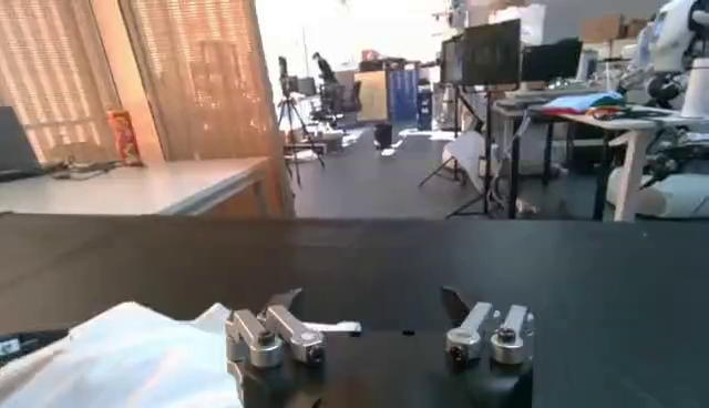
A straight line from the shirt at pixel 127,357 to the surface at 337,162 would be 465.8 cm long.
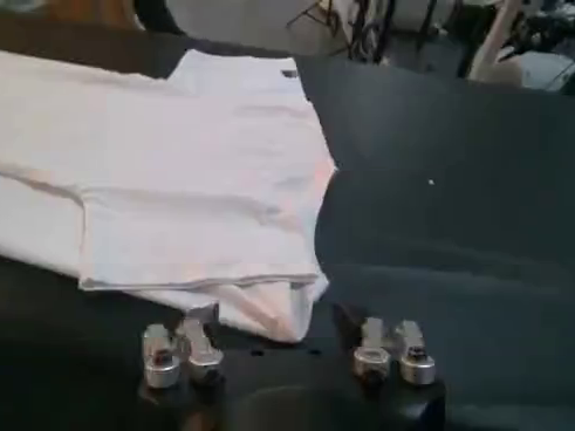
A straight line from the T-shirt at pixel 117,152 to the surface at 75,216 would be 10.2 cm long.
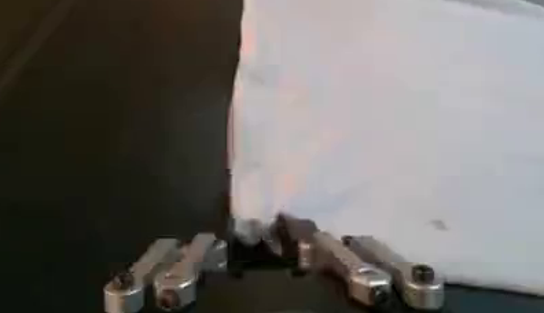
A straight line from the surface at 160,25 to the cloth at pixel 460,100 would be 26.6 cm long.
